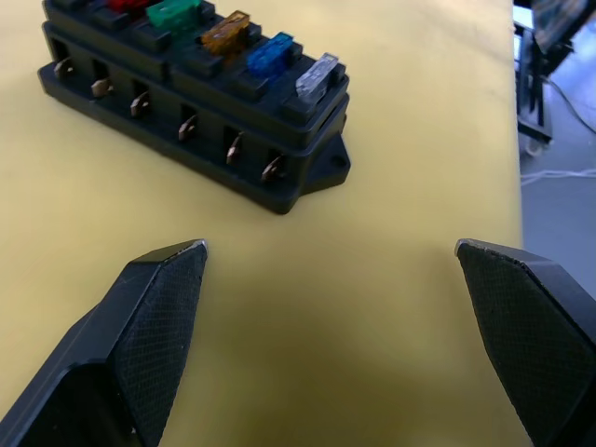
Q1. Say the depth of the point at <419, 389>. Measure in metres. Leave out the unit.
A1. 0.090

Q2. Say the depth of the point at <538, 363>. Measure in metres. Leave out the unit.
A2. 0.067

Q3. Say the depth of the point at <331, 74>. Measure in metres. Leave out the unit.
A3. 0.111

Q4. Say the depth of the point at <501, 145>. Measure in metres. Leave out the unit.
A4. 0.168

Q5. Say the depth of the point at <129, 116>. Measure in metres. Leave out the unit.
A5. 0.119

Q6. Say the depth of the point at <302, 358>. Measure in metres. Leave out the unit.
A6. 0.092

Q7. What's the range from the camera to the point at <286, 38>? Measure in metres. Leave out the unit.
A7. 0.111

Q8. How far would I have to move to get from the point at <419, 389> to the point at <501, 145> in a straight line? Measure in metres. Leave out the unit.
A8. 0.127

